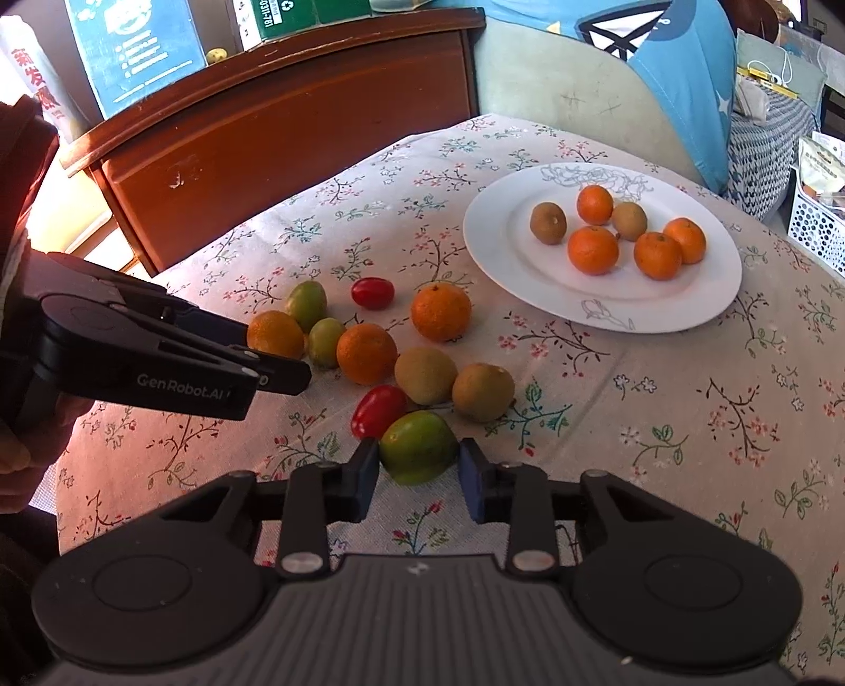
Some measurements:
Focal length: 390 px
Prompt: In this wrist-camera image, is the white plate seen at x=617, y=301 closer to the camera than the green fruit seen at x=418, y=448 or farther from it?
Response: farther

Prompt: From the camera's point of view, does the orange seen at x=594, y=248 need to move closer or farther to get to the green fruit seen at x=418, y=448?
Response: closer

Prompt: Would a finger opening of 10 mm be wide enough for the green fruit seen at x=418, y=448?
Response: Nope.

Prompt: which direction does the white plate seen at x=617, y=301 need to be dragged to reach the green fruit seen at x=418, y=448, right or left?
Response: left

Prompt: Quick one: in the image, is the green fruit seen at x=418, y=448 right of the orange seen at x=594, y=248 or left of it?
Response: left

